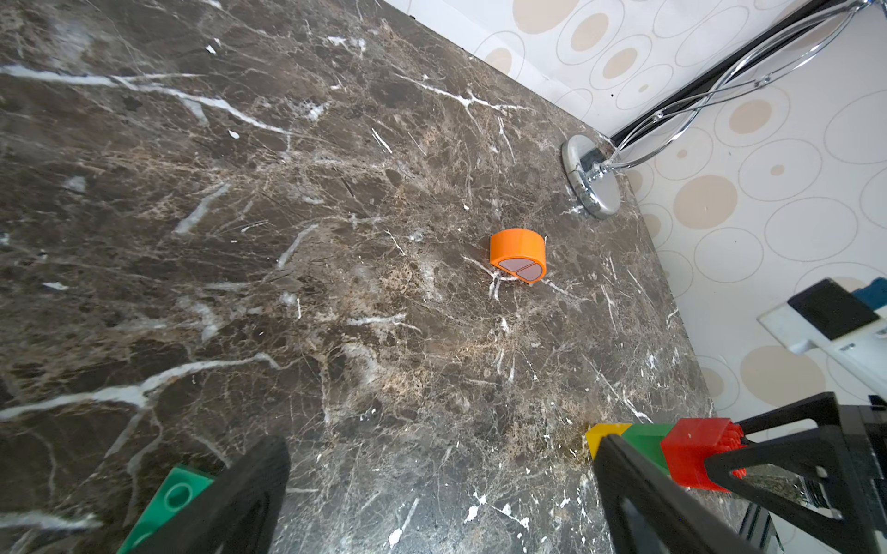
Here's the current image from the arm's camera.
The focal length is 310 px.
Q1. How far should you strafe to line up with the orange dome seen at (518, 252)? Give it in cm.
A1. right 7.9 centimeters

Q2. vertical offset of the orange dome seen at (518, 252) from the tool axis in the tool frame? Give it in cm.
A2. down 3.0 centimeters

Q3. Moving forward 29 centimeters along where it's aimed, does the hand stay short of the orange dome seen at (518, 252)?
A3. no

